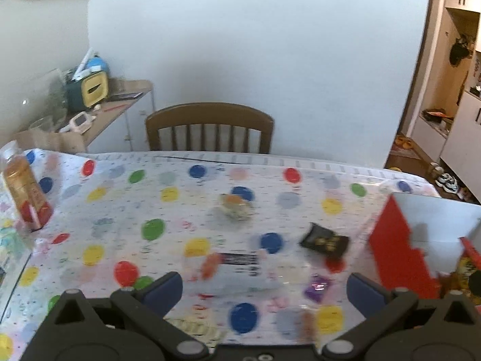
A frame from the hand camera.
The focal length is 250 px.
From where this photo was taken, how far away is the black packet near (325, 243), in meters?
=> about 0.392m
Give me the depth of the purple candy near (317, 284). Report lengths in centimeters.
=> about 35.9cm
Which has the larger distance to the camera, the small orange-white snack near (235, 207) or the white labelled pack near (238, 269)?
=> the small orange-white snack
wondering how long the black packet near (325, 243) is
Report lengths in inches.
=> about 2.9in
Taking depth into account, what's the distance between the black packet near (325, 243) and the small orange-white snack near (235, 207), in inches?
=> about 6.3in
